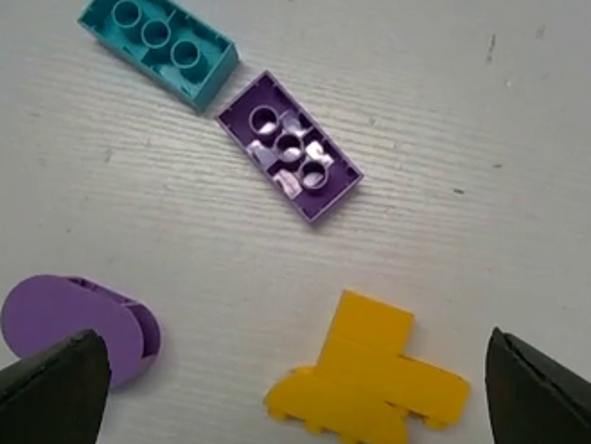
Shove the purple oval lego @ [47, 308] toward the small teal brick @ [191, 60]: does it go right or left in this picture? Answer: Right
Suppose a calibration error shifted a marker from the purple oval lego @ [47, 308] to the small teal brick @ [191, 60]. In which direction is the shift, right or left? Answer: Right
In a Cartesian frame with y pointing up over the image, would subtracting the y of the purple oval lego @ [47, 308] from the y of the small teal brick @ [191, 60] give a negative or positive number? Answer: Positive
